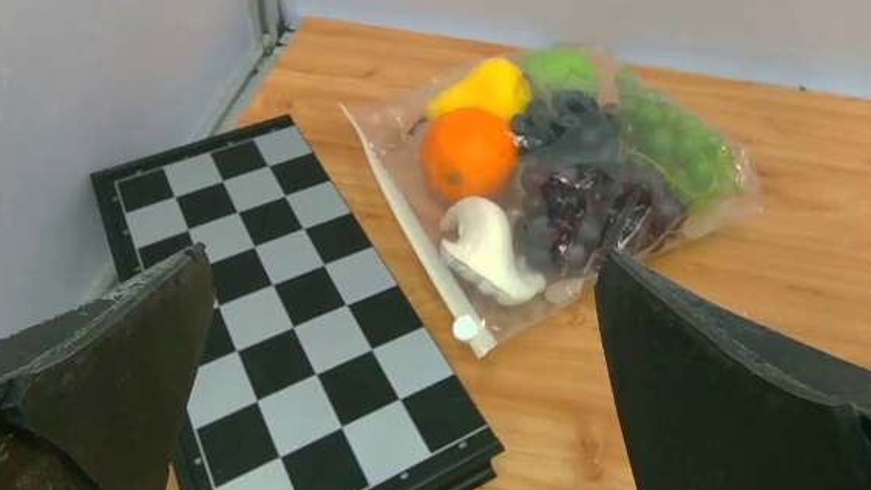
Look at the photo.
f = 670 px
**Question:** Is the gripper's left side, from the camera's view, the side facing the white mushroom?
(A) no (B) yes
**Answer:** (A)

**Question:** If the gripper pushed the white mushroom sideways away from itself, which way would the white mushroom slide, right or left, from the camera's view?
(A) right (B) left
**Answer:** (A)

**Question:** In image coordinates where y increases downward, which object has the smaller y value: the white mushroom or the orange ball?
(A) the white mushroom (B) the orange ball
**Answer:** (B)

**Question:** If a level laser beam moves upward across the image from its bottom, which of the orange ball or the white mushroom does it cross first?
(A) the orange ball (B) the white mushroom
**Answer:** (B)

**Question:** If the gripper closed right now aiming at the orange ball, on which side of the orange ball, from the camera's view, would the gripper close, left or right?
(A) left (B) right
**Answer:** (A)

